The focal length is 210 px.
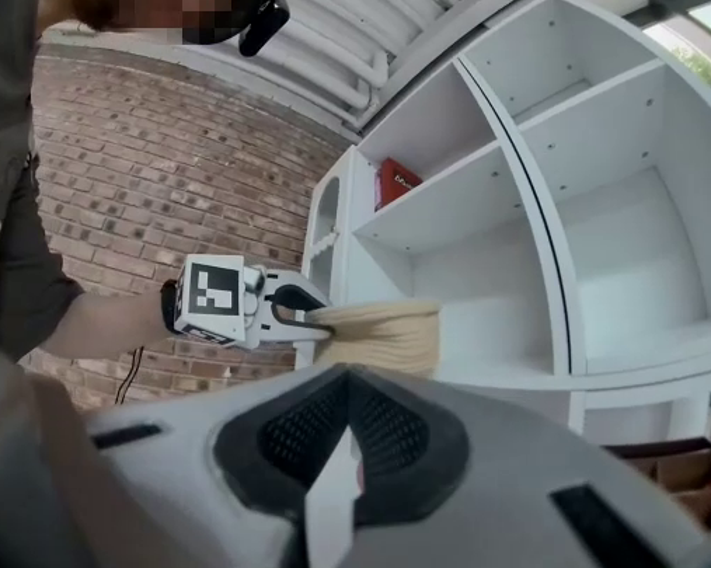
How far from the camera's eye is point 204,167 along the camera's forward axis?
68.5 cm

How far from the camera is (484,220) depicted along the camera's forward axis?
42.8cm

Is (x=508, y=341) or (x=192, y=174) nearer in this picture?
(x=508, y=341)

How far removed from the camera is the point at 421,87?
387mm

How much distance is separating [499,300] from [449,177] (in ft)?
0.970

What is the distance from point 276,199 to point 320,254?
42.9cm

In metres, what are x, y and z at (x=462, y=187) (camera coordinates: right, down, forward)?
(0.194, -0.171, 0.334)

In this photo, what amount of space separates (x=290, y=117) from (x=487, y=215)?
1.195 meters

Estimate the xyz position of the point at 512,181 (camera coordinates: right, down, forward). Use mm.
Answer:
(281, -175, 298)

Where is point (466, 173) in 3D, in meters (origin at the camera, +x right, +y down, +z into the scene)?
(0.185, -0.180, 0.298)

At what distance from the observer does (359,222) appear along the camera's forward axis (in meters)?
0.565

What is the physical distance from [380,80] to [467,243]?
3.270ft

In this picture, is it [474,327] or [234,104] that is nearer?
[474,327]

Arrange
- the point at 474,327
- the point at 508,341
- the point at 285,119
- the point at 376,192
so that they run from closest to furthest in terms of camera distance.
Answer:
the point at 508,341 < the point at 474,327 < the point at 376,192 < the point at 285,119

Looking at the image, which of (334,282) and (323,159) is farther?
(323,159)

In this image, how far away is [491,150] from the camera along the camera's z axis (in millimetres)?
246

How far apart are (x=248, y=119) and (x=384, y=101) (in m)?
0.853

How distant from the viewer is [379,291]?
0.560m

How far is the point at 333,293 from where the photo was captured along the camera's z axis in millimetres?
528

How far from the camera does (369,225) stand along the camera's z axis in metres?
0.494

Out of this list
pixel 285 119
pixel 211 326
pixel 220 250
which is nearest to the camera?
pixel 211 326

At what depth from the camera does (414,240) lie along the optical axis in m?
0.557

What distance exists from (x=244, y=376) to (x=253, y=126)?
1137 mm
